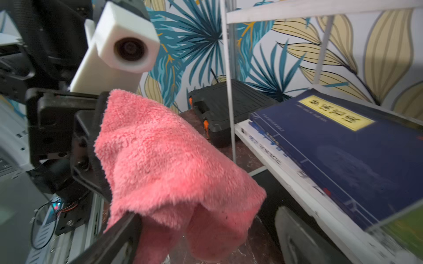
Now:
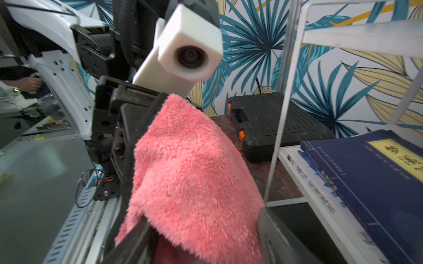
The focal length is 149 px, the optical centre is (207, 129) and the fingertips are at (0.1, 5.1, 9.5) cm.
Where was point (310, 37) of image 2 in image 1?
[231, 17]
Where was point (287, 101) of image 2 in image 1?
[230, 82]
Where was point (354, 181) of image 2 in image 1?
[290, 133]
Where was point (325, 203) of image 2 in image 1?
[273, 158]
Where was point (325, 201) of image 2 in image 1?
[273, 156]
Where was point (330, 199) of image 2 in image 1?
[276, 153]
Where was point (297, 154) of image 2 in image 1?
[248, 125]
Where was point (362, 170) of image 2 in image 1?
[295, 123]
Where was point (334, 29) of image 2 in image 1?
[246, 8]
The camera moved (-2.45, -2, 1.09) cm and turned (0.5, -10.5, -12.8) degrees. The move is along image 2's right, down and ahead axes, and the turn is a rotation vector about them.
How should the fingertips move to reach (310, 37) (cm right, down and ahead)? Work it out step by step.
Same point in image 1: (231, 17)
Lens distortion: small, but non-square pixels can throw off triangulation
Estimated depth ≈ 16.9 cm
Right of the camera ≈ 11.7 cm
Down from the camera ≈ -9.8 cm
Offset = (right, down, depth) - fingertips = (11.7, -9.8, 16.9) - (0.1, 5.1, 9.5) = (11.6, -14.9, 7.4) cm
Between the fingers? no
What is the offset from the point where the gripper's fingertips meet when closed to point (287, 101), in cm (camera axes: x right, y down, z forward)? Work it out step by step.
Same point in image 1: (230, 82)
Lens distortion: small, but non-square pixels can throw off triangulation
Estimated depth ≈ 21.9 cm
Right of the camera ≈ 11.8 cm
Down from the camera ≈ -3.8 cm
Offset = (right, down, depth) - fingertips = (11.8, -3.8, 21.9) - (0.1, 5.1, 9.5) = (11.7, -8.9, 12.4) cm
Between the fingers? no
